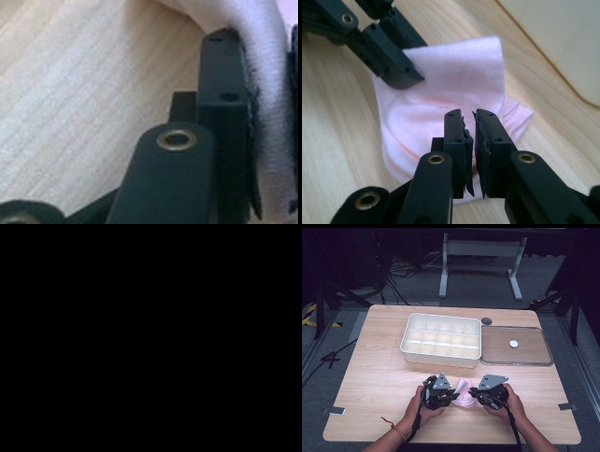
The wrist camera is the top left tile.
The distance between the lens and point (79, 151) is 5.1 inches.
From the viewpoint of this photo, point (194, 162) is 2.5 inches away.
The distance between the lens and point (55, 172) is 5.0 inches.
